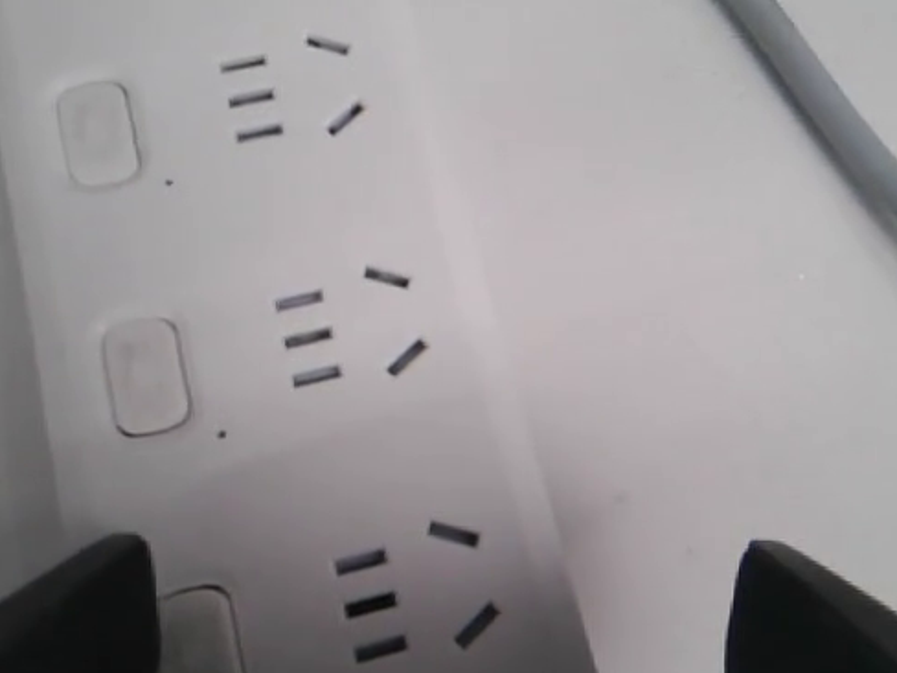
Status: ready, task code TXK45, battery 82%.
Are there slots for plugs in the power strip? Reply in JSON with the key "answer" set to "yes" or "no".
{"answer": "yes"}

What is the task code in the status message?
The task code is TXK45.

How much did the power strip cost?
Can't tell from the photo.

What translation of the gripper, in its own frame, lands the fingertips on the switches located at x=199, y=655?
Left 4cm; down 1cm; forward 1cm

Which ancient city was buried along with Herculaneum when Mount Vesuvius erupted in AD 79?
Pompeii was buried along with Herculaneum in that eruption.

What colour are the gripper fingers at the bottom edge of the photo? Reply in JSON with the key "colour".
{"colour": "black"}

